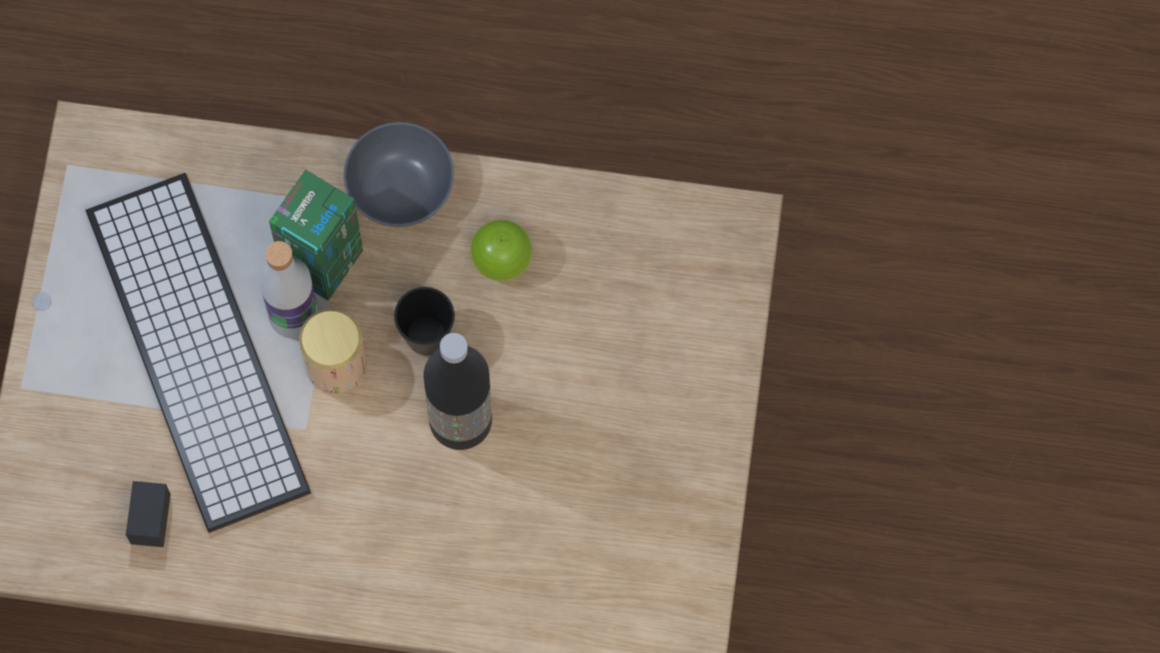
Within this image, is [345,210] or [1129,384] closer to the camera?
[345,210]

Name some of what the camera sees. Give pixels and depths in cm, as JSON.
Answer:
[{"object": "bottle", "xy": [457, 394], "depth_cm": 369.2}, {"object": "bowl", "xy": [398, 174], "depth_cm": 398.7}]

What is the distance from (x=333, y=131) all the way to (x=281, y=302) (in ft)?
3.800

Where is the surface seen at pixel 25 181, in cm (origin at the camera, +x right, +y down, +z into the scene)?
(-83.4, -21.9, 489.2)

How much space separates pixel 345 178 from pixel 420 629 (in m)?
0.555

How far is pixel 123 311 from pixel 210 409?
16.6 cm

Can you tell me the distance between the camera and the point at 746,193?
3.988m

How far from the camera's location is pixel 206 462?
386.5 centimetres

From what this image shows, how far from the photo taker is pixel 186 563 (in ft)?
12.609

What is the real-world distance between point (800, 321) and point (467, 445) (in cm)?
108.1

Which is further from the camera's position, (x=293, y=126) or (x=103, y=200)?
(x=293, y=126)

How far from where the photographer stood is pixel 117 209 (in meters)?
3.956

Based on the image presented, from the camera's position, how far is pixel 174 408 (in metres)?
3.882

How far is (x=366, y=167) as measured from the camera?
13.054 feet

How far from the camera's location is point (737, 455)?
388.9 cm

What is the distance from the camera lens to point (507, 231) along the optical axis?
3.899 m

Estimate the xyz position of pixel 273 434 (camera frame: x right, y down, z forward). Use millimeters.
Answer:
(-364, 129, 3873)
